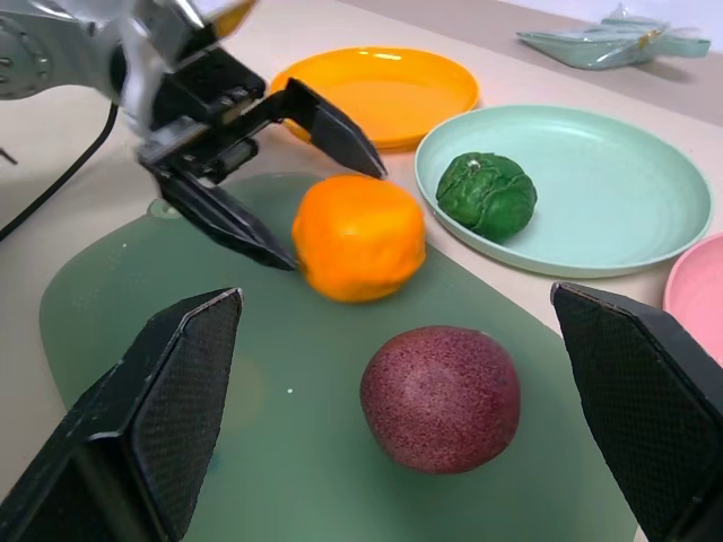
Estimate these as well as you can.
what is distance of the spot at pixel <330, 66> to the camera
47.2cm
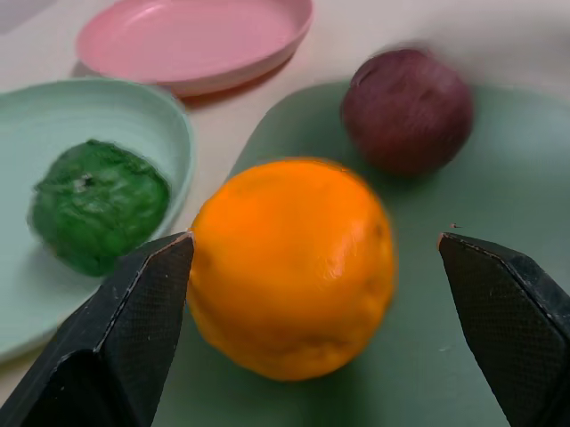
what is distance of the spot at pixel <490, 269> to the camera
7.8cm
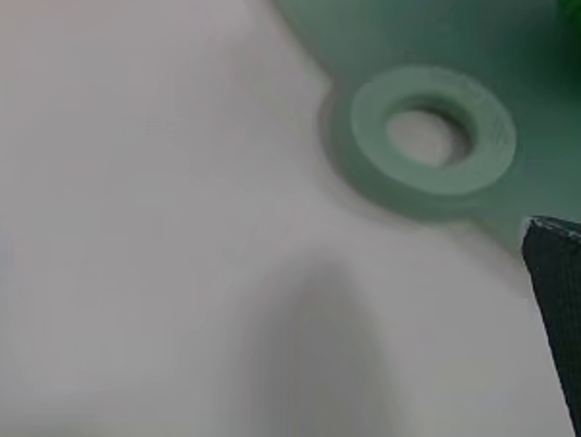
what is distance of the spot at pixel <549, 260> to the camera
10.1cm
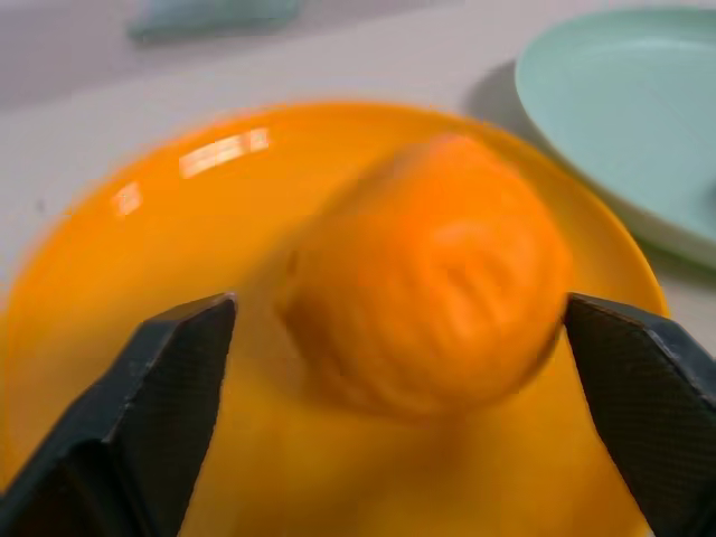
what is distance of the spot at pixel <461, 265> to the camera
8.2cm
